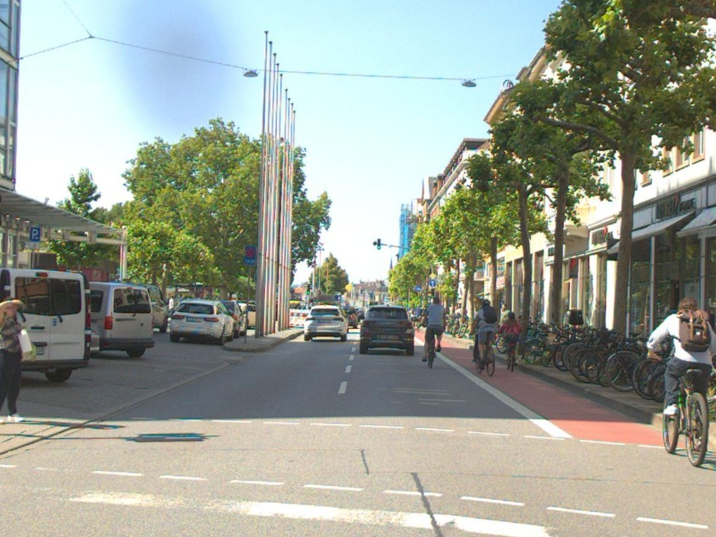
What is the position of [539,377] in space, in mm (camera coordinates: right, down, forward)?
(4265, 2447, 25720)

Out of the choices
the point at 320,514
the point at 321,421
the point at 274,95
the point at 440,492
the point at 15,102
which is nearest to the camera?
the point at 320,514

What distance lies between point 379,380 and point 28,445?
1137cm

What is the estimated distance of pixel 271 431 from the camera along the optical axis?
13.5 m

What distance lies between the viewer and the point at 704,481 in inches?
407

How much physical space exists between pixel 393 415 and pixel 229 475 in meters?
5.75

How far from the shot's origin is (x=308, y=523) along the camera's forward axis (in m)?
7.66

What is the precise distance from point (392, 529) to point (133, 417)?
28.5ft

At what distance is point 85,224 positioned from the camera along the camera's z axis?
149 feet

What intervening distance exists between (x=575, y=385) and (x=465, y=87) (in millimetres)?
18536

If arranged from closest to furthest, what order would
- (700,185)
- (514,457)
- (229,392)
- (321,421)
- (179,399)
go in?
(514,457)
(321,421)
(179,399)
(229,392)
(700,185)

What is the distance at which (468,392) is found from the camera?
20.5 m

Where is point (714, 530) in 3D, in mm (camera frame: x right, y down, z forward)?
(2563, 1795, 7839)

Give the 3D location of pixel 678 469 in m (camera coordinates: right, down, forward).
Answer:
(3.22, 1.92, 10.99)

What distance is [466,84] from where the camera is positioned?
3885cm

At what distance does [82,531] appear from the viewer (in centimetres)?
737

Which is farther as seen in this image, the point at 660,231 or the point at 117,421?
the point at 660,231

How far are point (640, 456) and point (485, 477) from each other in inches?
106

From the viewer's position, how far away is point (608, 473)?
34.5 ft

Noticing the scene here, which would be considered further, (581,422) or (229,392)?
(229,392)

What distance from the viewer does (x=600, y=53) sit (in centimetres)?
1755

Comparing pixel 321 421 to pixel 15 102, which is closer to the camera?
pixel 321 421

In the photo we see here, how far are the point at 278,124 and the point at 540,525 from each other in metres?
45.3
